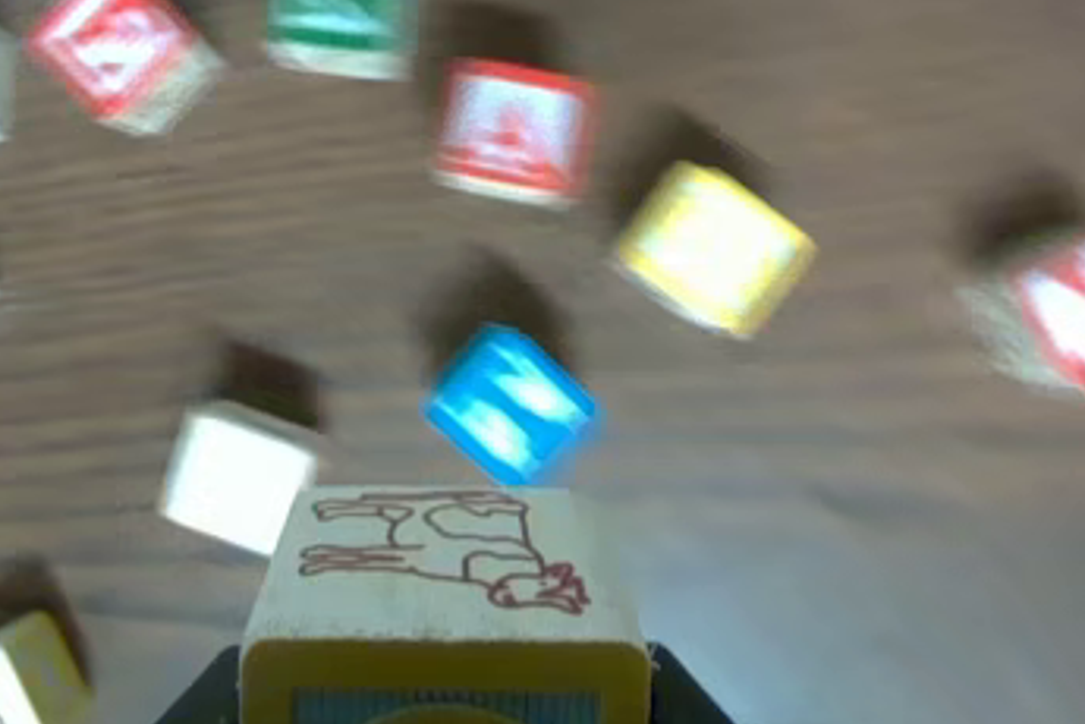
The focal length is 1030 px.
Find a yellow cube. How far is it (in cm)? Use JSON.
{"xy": [715, 250], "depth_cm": 25.1}
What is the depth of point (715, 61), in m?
0.28
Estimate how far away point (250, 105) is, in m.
0.28
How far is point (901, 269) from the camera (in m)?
0.28
